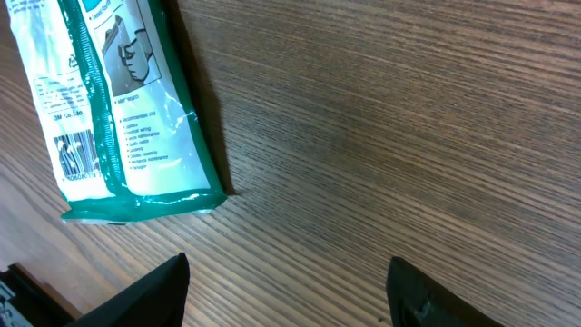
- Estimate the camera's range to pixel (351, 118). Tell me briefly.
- Pixel (351, 118) lies at roughly 12.3 cm from the camera.
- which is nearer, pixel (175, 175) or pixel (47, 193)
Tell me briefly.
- Of pixel (175, 175) and pixel (47, 193), the shallower in depth is pixel (175, 175).
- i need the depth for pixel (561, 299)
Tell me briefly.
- From the viewpoint of this photo, pixel (561, 299) is 10.5 cm away.
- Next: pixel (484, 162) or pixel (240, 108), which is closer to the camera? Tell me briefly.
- Comparing pixel (484, 162) and pixel (240, 108), the smaller distance from the camera belongs to pixel (484, 162).
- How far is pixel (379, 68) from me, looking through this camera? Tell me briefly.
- Pixel (379, 68) sits 11.3 cm from the camera.
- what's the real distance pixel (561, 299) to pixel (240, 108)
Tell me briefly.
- The actual distance between pixel (561, 299) and pixel (240, 108) is close to 14.9 cm.
